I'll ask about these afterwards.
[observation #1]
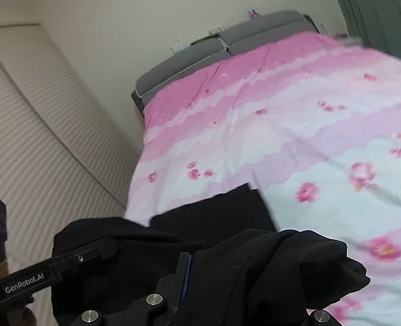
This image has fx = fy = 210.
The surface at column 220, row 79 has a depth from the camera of 136.4 cm.
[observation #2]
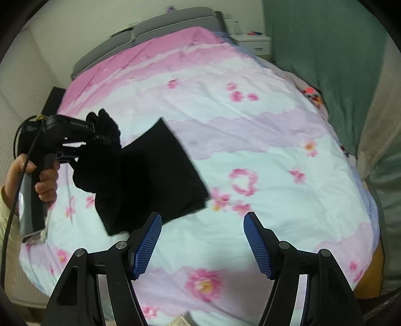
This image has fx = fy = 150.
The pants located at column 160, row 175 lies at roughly 36.8 cm from the camera.
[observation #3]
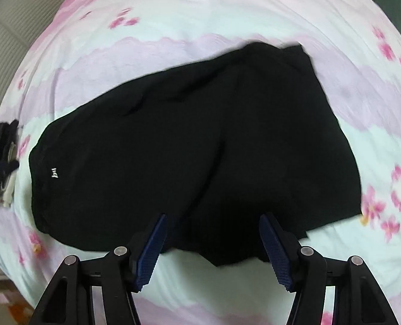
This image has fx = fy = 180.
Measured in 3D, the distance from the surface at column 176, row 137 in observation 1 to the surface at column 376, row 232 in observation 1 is 95.0 cm.
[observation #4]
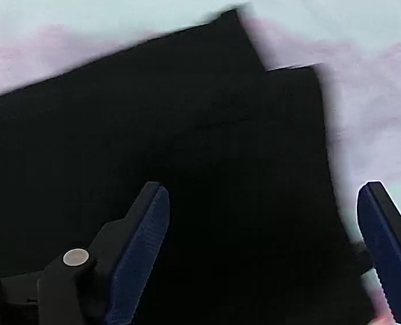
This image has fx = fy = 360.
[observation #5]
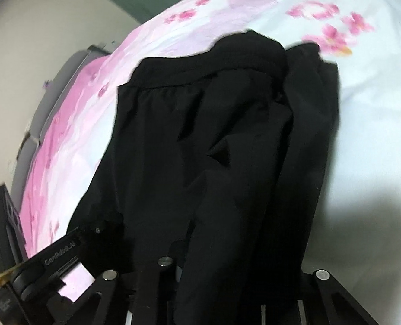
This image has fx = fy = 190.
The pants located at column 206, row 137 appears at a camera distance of 13.2 cm.
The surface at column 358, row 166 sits 7.7 cm from the camera.
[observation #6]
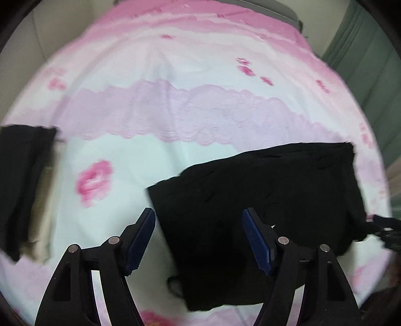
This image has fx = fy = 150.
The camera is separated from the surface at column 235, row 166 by 18.4 cm.
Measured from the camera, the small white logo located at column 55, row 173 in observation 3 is 22.0 cm away.
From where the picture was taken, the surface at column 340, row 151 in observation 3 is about 17.2 cm away.
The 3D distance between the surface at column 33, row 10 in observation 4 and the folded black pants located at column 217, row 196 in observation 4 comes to 18.6 cm.
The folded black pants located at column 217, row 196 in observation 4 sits 22.3 cm from the camera.
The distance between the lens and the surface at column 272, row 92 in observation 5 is 12.3 cm.
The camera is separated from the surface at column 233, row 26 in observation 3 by 23.1 cm.
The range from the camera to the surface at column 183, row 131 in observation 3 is 20.9 cm.
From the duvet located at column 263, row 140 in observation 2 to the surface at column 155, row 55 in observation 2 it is 96.9 cm.
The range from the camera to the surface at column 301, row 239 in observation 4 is 23.0 cm.
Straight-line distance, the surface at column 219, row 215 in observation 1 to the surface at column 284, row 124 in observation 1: 42.7 cm.
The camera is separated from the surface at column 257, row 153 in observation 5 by 9.6 cm.
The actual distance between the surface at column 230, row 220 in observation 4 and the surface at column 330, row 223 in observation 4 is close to 6.8 cm.
